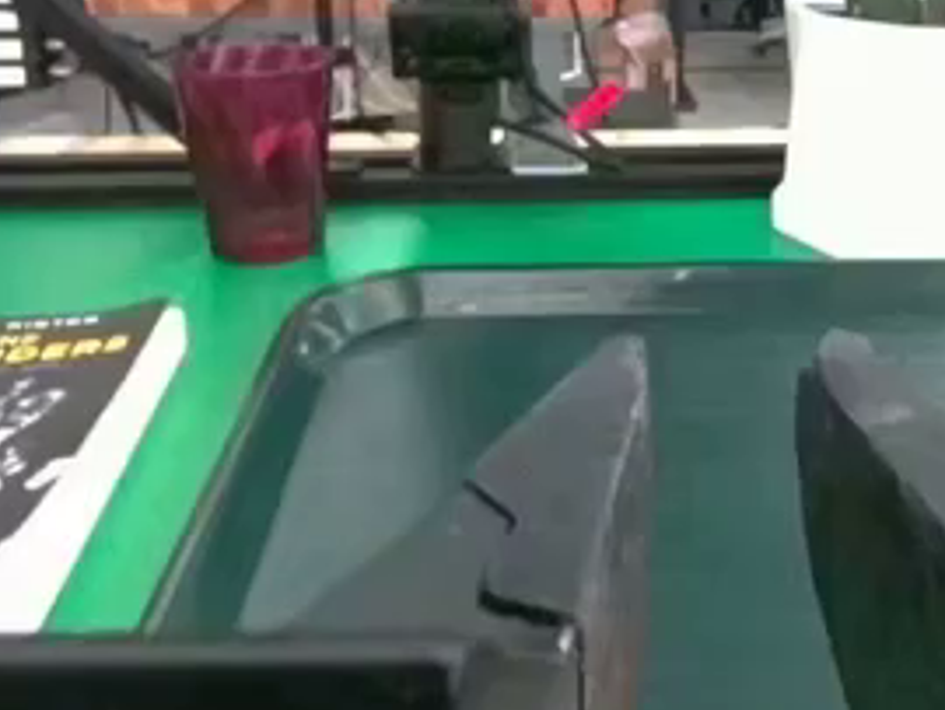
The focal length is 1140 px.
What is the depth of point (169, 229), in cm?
70.5
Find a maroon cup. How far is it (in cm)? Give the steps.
Location: (250, 85)
Edges: (255, 47), (255, 264)
Size in pixels = 264 - 47 = 217 px
Physical size ≈ 12.5 cm
Distance = focal length · physical size / size in pixels = 1140 · 12.5 / 217 = 65.7 cm
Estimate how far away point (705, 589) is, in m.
0.393
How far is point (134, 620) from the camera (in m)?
0.366
